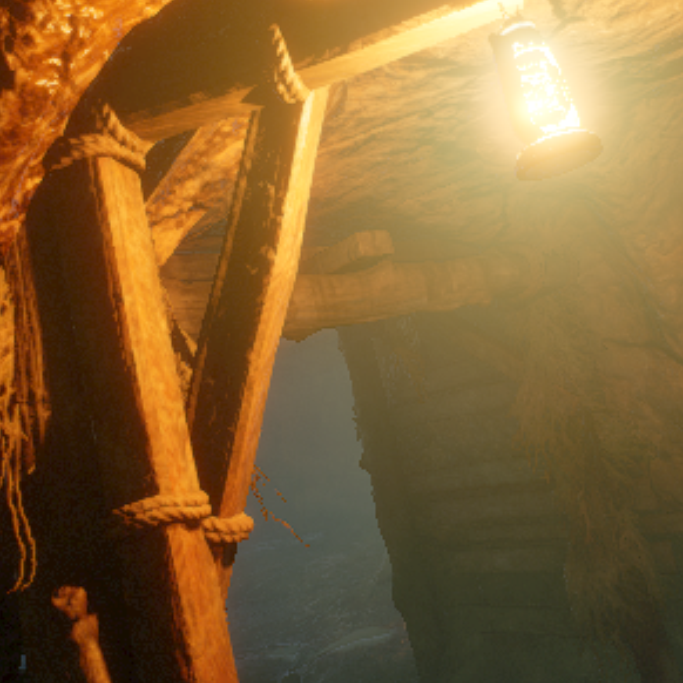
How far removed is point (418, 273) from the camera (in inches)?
197

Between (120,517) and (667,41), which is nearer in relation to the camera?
(120,517)

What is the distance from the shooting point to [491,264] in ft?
17.9

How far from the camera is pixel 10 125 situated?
6.17 ft

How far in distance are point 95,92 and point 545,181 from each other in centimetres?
407

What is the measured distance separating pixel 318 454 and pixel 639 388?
19189 millimetres

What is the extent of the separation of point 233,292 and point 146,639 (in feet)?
3.03

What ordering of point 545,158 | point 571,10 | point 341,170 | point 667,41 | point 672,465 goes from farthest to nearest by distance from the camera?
1. point 672,465
2. point 341,170
3. point 667,41
4. point 571,10
5. point 545,158

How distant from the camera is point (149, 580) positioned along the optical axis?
206 cm

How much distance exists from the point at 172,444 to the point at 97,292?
469mm

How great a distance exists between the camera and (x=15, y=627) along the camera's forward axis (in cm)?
256

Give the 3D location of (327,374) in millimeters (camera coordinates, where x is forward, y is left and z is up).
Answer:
(24913, 385, -865)

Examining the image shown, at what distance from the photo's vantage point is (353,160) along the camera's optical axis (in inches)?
169

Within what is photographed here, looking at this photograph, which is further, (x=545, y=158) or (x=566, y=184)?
(x=566, y=184)

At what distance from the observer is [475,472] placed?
7.50 metres

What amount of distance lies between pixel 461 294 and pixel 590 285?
151cm

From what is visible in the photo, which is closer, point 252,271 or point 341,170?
point 252,271

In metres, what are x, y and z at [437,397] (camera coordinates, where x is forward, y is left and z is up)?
(7.76, -1.00, -0.51)

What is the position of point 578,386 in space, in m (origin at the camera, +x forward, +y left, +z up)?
(6.01, -1.91, -0.31)

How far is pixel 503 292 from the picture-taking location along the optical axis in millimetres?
5642

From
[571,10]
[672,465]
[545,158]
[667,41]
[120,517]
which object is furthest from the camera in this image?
[672,465]

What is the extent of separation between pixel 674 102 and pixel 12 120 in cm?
420

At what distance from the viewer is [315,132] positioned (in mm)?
2308
